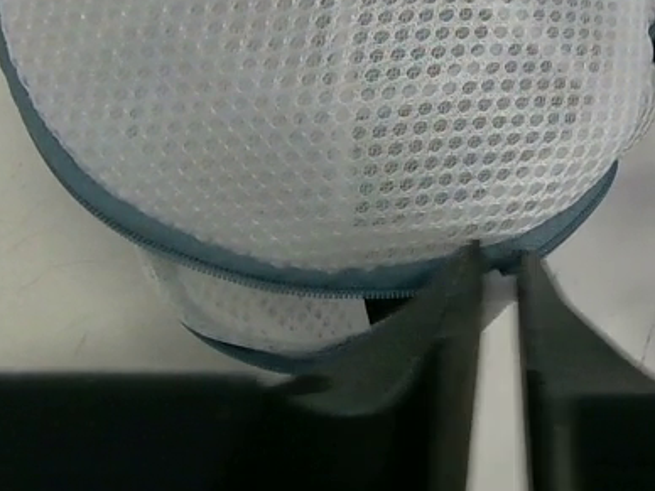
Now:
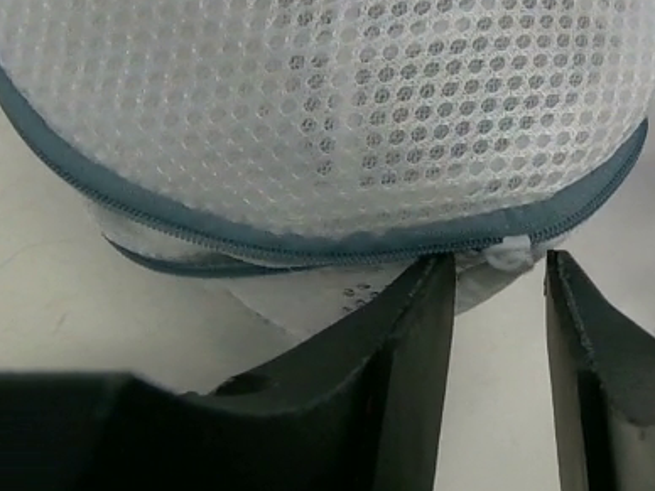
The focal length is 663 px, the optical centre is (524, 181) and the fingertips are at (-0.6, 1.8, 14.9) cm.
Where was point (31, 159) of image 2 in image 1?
[57, 188]
